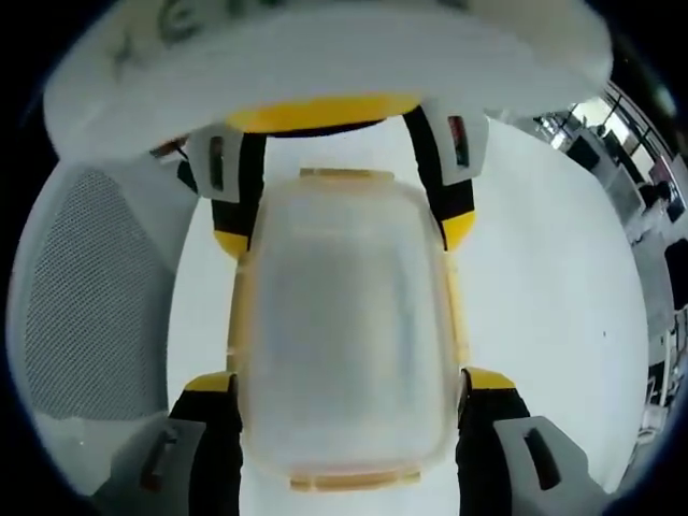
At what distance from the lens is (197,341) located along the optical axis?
0.155 metres

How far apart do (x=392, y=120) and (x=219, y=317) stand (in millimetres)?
343

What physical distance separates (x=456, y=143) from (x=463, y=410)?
108mm

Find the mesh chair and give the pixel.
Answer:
(91, 313)

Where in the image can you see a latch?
(346, 172)

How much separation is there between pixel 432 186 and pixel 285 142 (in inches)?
9.20

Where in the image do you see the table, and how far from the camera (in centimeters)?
(538,268), 21.0 centimeters

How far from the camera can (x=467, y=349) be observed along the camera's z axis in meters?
0.167

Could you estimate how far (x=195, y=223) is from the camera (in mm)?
199

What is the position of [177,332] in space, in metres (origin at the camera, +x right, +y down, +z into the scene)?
(-0.151, 0.060, 0.155)

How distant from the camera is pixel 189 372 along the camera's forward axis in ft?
0.468

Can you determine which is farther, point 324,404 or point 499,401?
point 324,404

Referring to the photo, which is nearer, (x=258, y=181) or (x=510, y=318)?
(x=258, y=181)

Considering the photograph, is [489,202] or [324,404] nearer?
[324,404]

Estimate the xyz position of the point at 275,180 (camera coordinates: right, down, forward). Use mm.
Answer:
(-78, -92, 226)

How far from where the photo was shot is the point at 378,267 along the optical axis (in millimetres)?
172

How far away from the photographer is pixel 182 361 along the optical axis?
5.72 inches

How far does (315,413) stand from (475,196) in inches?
11.20

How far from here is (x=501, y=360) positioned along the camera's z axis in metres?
0.165

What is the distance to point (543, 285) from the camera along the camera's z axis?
0.201 m
